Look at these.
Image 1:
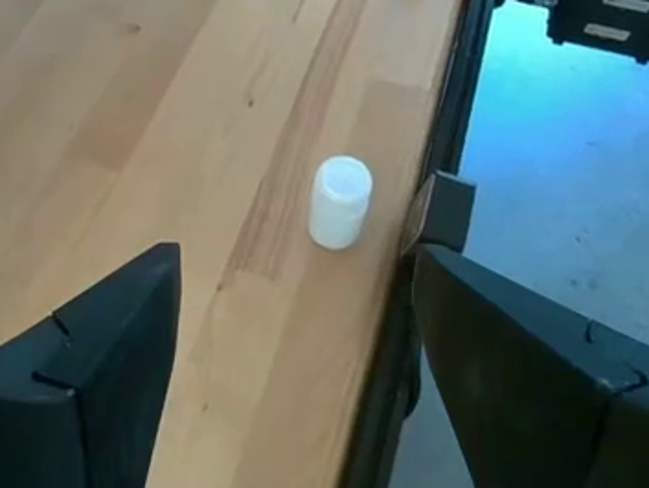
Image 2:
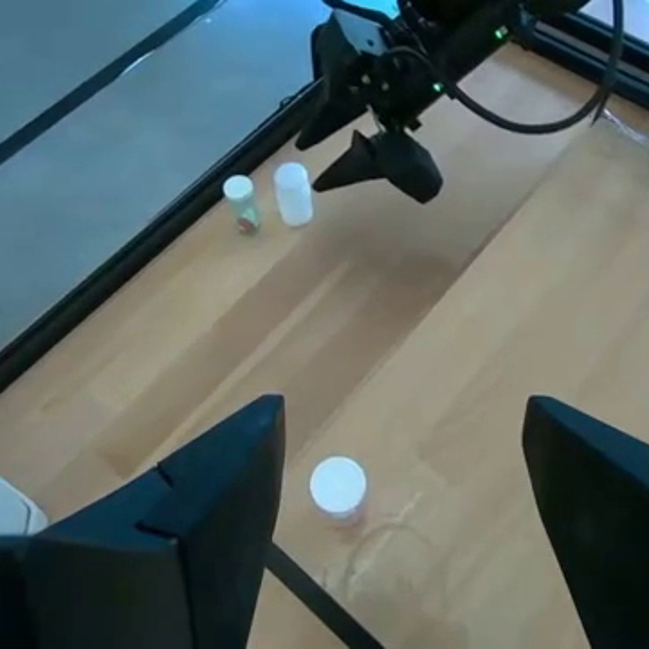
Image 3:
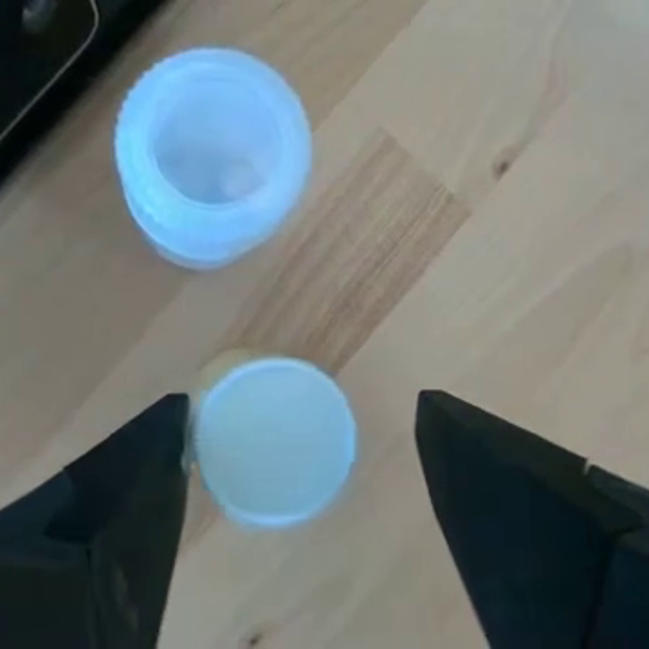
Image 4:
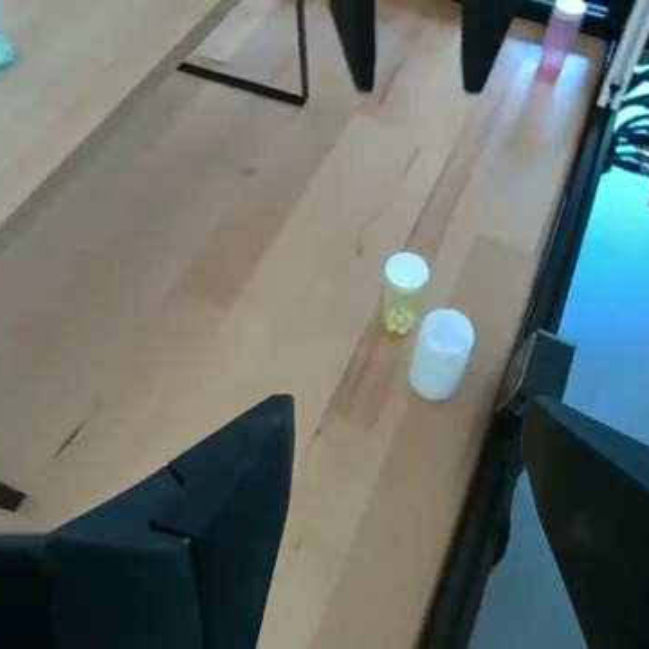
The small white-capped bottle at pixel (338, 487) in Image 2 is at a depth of 27 cm.
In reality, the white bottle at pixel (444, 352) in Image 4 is 3 cm wide.
